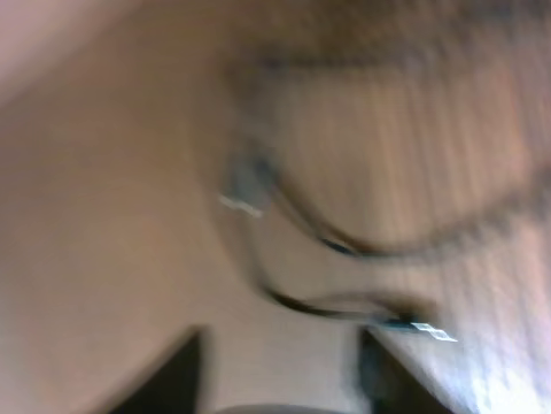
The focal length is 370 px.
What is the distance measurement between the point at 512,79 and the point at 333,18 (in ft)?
0.184

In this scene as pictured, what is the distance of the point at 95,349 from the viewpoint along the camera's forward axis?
29.8cm

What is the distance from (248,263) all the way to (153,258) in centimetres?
7.0

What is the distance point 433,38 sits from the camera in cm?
10.5

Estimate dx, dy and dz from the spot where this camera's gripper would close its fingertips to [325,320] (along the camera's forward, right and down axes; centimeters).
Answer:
(6.6, 1.9, 1.5)

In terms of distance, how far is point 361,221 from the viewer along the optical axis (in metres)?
0.137

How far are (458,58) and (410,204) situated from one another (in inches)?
1.84

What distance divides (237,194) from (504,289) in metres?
0.107

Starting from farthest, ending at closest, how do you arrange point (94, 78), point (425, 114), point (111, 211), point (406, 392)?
point (111, 211), point (94, 78), point (425, 114), point (406, 392)

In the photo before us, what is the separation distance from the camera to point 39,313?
338 mm

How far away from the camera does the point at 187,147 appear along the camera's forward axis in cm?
17.2

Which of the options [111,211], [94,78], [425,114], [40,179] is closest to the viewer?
[425,114]

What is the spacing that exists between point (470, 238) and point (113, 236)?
19.8 centimetres

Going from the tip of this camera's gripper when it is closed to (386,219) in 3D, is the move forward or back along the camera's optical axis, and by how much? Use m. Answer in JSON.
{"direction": "forward", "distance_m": 0.036}

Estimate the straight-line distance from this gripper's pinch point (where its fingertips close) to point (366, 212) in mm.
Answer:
60

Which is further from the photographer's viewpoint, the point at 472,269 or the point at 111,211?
the point at 111,211

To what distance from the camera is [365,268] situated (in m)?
0.142

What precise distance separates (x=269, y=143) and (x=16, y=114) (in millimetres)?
197

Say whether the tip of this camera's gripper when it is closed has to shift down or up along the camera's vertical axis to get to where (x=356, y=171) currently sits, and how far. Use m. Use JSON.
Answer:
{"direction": "up", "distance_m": 0.047}

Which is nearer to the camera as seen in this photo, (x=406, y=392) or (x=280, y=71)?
(x=406, y=392)

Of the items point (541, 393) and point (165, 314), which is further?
point (165, 314)

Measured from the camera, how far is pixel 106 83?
0.618 ft

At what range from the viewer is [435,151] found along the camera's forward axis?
0.378 ft

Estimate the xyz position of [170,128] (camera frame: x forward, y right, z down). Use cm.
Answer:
(17.4, -4.9, -3.7)

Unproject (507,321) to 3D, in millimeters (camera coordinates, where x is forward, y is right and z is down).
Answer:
(120, 77, 38)

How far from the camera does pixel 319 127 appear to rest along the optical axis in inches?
5.26

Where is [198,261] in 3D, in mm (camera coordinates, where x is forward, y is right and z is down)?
(194, -40, 28)
